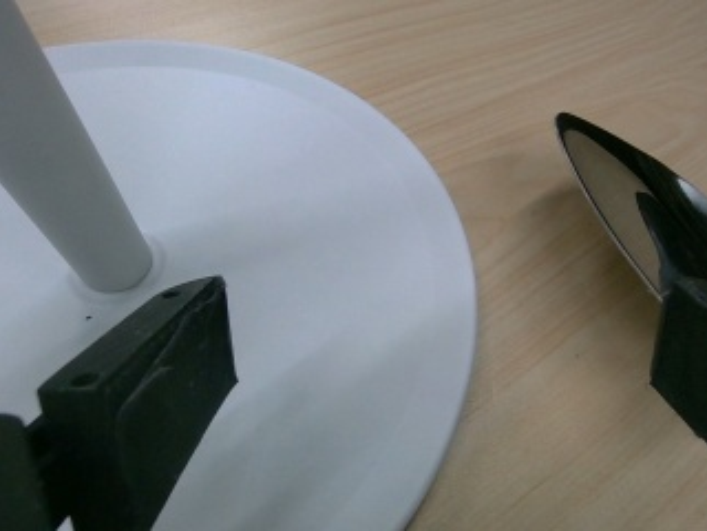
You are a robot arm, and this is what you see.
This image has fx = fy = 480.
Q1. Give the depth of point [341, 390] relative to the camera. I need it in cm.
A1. Approx. 12.8 centimetres.

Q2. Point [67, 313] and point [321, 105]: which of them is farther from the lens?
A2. Point [321, 105].

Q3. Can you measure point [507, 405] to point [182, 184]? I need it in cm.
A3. Approx. 12.4 centimetres.

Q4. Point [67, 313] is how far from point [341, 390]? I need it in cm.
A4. Approx. 7.7 centimetres.

